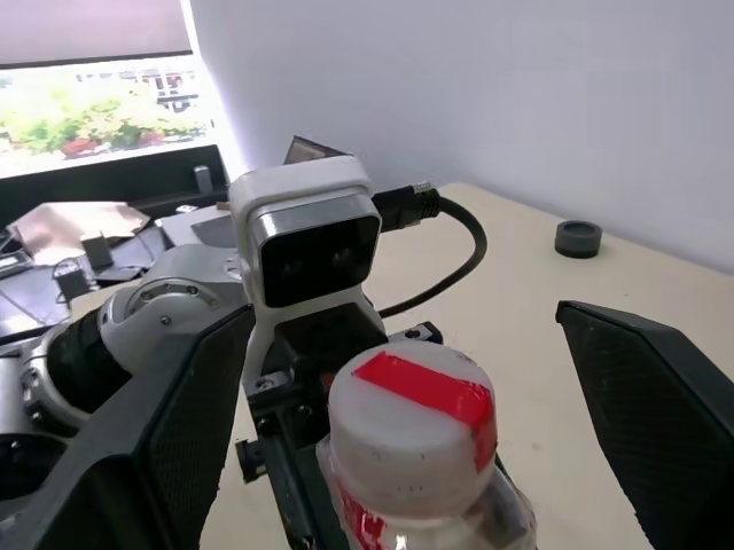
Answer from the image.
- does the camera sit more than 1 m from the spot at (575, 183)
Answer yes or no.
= No
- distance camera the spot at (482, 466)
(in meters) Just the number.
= 0.089
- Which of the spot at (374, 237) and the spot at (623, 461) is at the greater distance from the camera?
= spot at (374, 237)
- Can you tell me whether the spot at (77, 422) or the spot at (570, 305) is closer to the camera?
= spot at (570, 305)
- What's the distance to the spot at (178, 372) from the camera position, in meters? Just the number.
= 0.069
